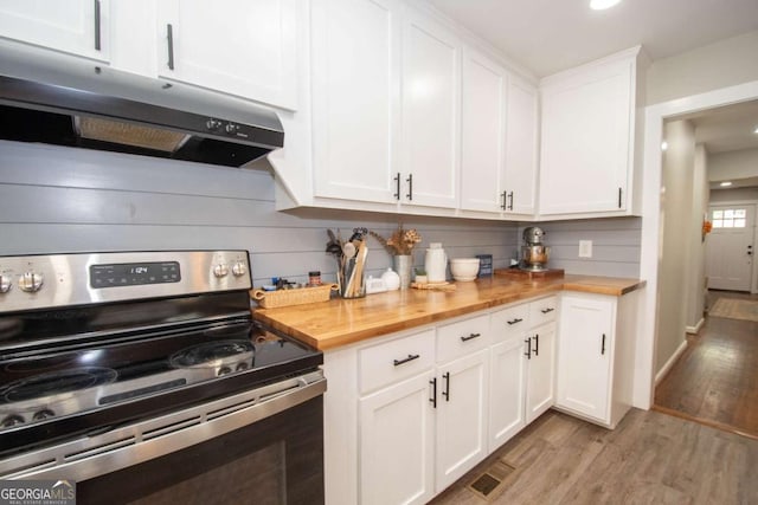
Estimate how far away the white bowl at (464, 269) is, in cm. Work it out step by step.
Endpoints: (450, 269), (479, 269)
Physical span ≈ 19.2 cm
Span in the image = 479 − 450 = 29 px
Focal length ≈ 330 px
Distance from the camera = focal length × physical span / span in the image = 330 × 19.2 / 29 = 218.5 cm
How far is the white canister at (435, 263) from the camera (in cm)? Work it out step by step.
Endpoints: (435, 242), (435, 283)
Physical span ≈ 24.4 cm
Span in the image = 283 − 242 = 41 px
Distance from the camera = focal length × physical span / span in the image = 330 × 24.4 / 41 = 196.4 cm
